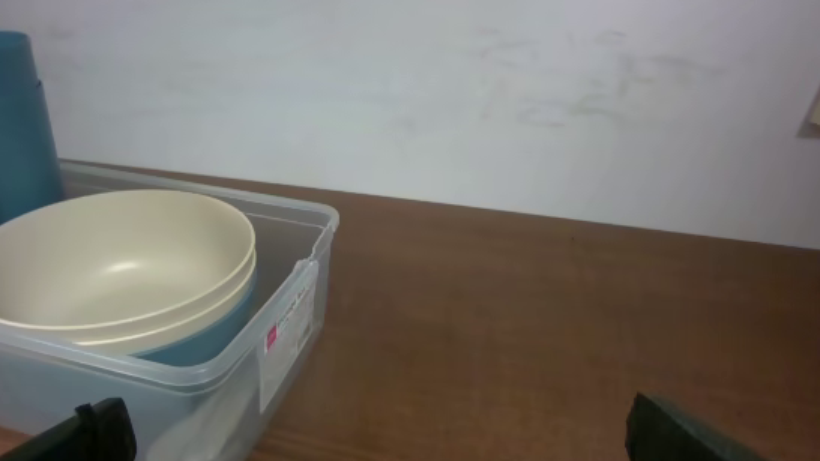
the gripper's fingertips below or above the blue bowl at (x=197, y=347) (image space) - below
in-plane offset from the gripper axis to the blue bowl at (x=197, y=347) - 10 cm left / 10 cm down
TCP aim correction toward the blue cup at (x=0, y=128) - 24 cm left / 1 cm up
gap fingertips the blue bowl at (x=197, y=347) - 21 cm
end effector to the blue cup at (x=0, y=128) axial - 25 cm
